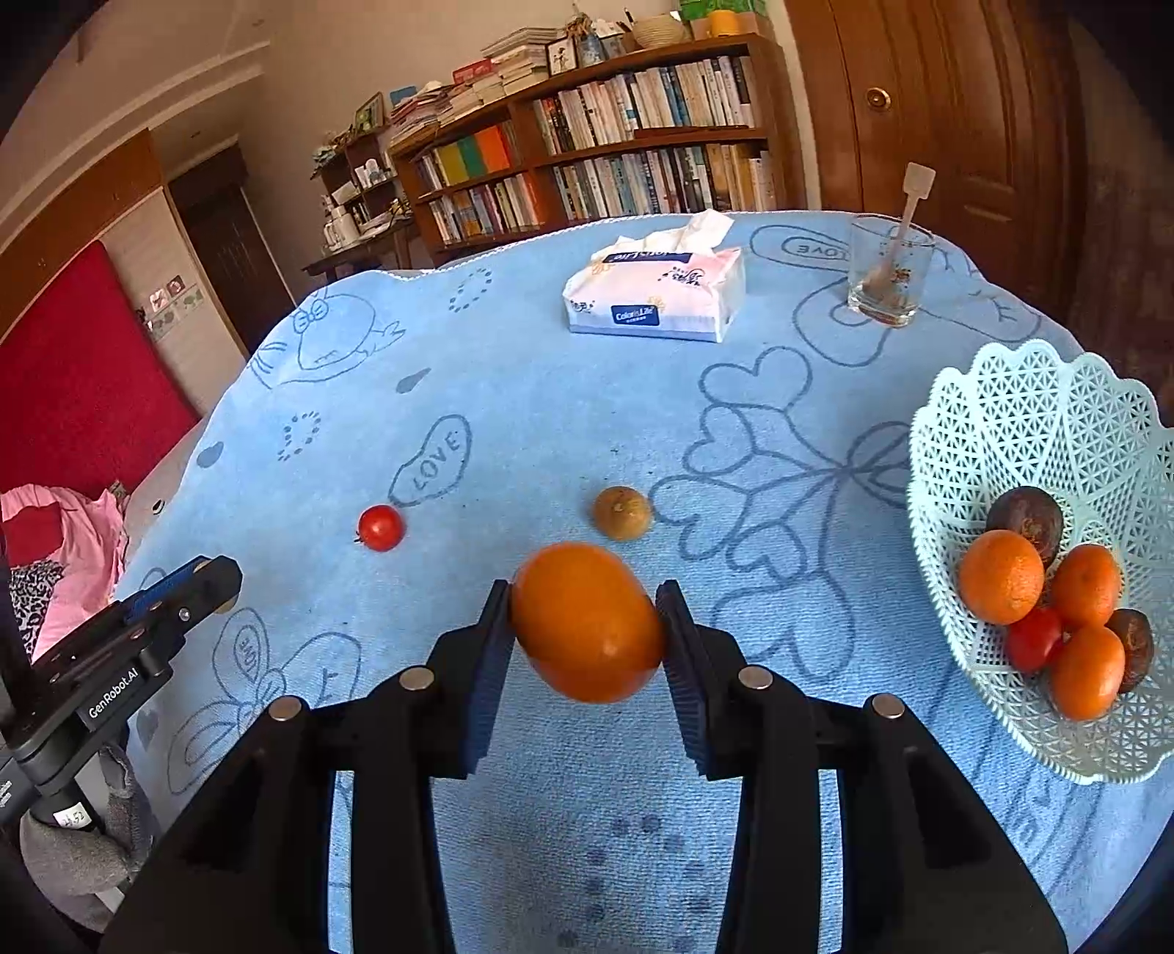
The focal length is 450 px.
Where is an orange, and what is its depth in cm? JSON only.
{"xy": [585, 621], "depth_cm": 10.0}
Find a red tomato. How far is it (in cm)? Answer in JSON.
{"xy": [381, 525], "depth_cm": 24.0}
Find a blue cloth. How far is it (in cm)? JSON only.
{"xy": [446, 392], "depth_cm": 34.3}
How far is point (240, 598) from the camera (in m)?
0.252
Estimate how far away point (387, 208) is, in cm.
202.9
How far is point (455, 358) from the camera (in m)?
0.380
